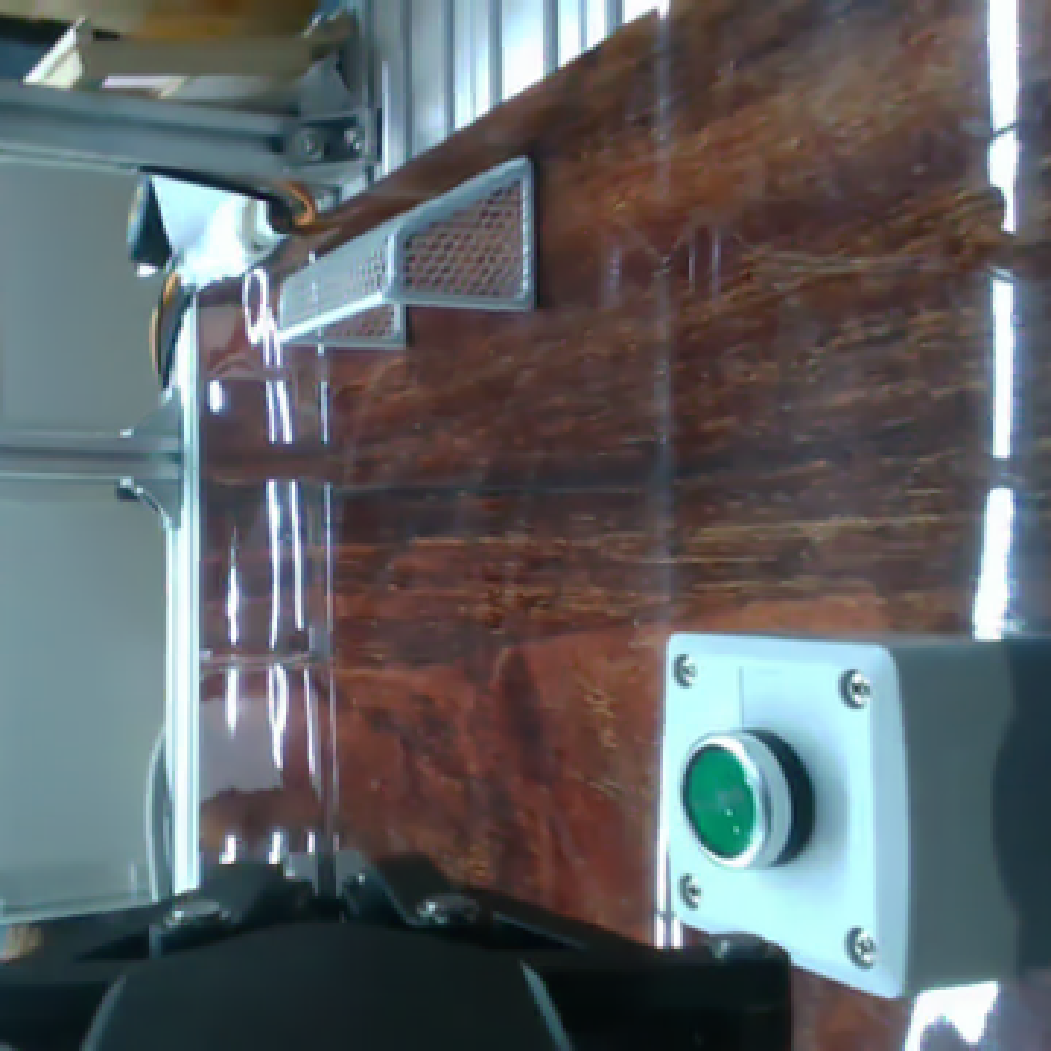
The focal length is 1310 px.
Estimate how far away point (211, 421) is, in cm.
84.6
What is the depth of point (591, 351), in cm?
47.2
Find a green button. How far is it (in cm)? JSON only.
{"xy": [716, 792], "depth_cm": 28.6}
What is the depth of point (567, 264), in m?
0.486
